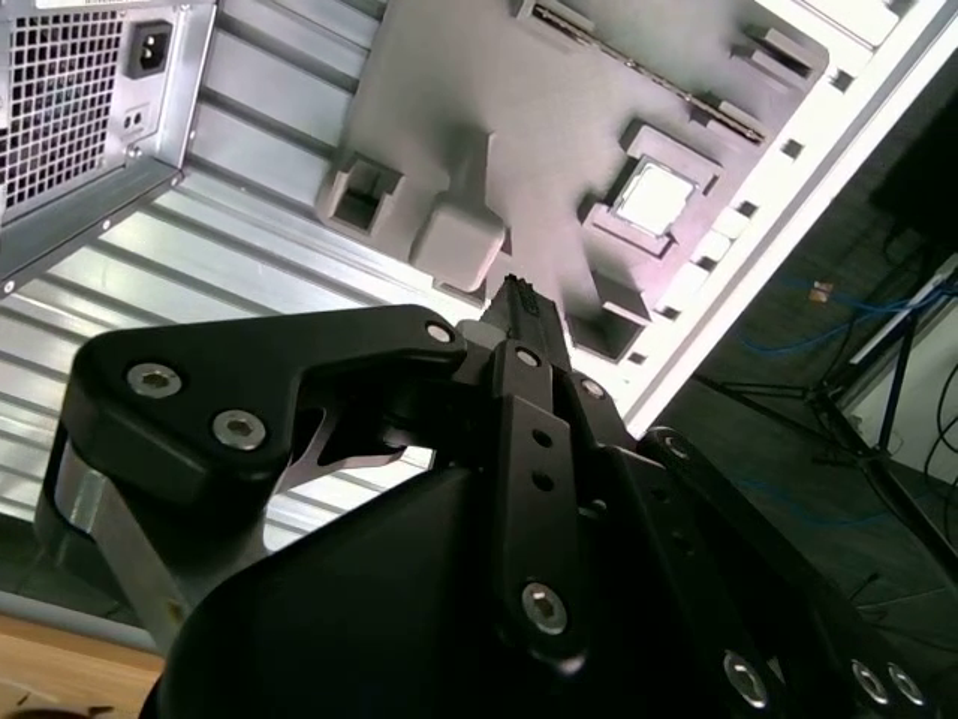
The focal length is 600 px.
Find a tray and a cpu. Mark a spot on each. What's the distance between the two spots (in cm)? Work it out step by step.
Tray: pixel (494, 90), depth ≈ 31.9 cm
Cpu: pixel (657, 199), depth ≈ 33.5 cm
Offset in the image plane ≈ 10.8 cm
Depth offset = 33.5 − 31.9 = 1.6 cm
Distance = √(offset in the image plane² + depth offset²) = √(10.8² + 1.6²) = 10.9 cm
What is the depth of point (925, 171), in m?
1.135
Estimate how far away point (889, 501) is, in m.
1.062
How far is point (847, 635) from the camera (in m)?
0.089
